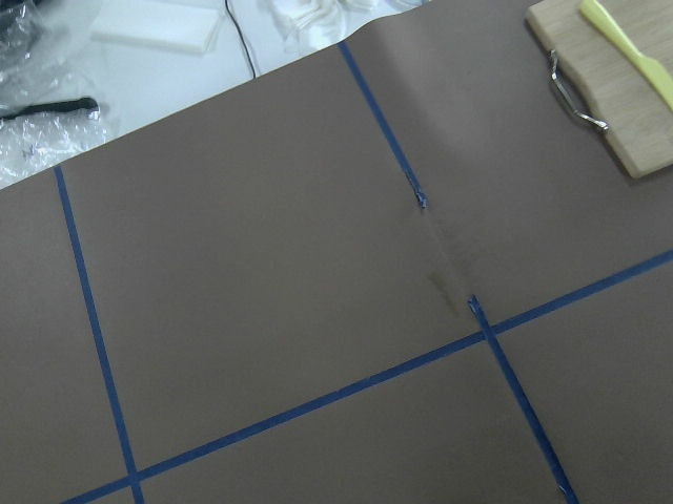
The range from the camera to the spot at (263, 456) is 47.7 centimetres.
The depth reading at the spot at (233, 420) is 48.6 centimetres.
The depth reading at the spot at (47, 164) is 62.5 centimetres.
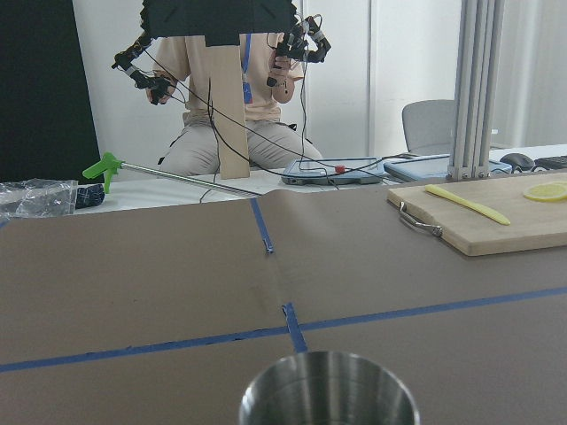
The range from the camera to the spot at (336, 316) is 35.8 centimetres.
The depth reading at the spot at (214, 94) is 123.5 centimetres.
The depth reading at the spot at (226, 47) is 120.1 centimetres.
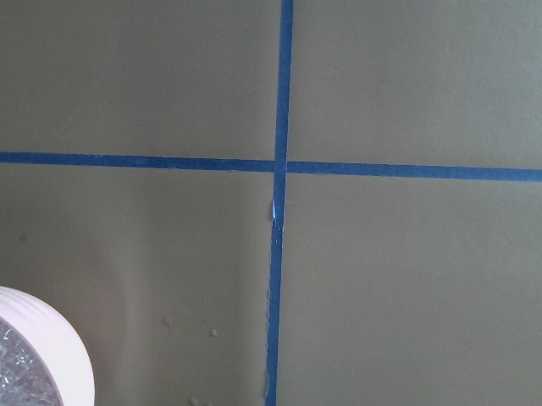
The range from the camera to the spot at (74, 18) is 33.6 centimetres.
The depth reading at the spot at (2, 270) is 36.0 centimetres.
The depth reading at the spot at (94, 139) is 34.4 centimetres.
